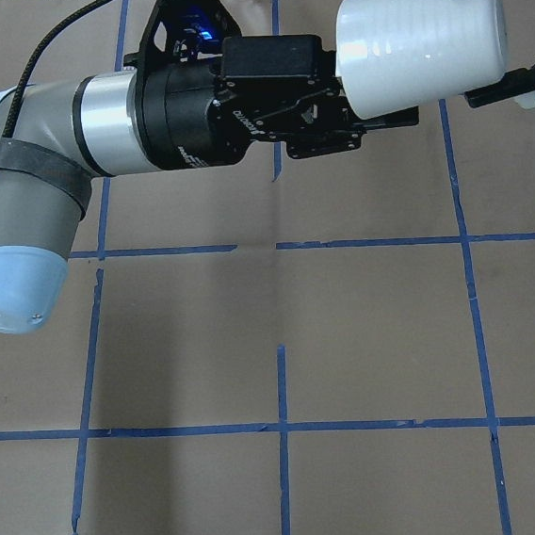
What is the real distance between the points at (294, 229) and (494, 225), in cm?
26.7
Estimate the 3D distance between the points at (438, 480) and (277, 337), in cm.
25.1
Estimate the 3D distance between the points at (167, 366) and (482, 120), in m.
0.563
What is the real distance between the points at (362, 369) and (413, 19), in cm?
52.4
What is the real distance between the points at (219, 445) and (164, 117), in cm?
46.5
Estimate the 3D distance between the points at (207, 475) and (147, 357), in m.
0.164
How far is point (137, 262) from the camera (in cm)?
88.6
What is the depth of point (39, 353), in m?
0.838
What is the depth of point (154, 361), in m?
0.831
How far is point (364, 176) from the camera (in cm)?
91.9
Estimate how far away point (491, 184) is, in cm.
90.6
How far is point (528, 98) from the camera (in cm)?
38.3
